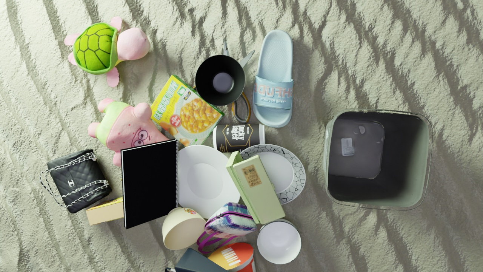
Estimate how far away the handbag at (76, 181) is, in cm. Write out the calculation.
Edge pixels: (40, 182), (95, 156)
True size ~ 16.1 cm
Apparent size = sqrt((95 - 40)**2 + (182 - 156)**2) = 61 px
Focal length ~ 350 px
Depth = focal length * true size / apparent size = 350 * 16.1 / 61 = 92.4 cm
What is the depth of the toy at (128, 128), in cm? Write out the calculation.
Edge pixels: (88, 128), (168, 139)
True size ~ 21.2 cm
Apparent size = sqrt((168 - 88)**2 + (139 - 128)**2) = 81 px
Depth = focal length * true size / apparent size = 350 * 21.2 / 81 = 91.6 cm
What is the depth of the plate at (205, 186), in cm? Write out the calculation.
Edge pixels: (207, 145), (207, 219)
True size ~ 19.2 cm
Apparent size = 219 - 145 = 74 px
Depth = focal length * true size / apparent size = 350 * 19.2 / 74 = 90.8 cm
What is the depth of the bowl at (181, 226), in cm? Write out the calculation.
Edge pixels: (162, 228), (204, 228)
True size ~ 11.2 cm
Apparent size = 204 - 162 = 42 px
Depth = focal length * true size / apparent size = 350 * 11.2 / 42 = 93.3 cm
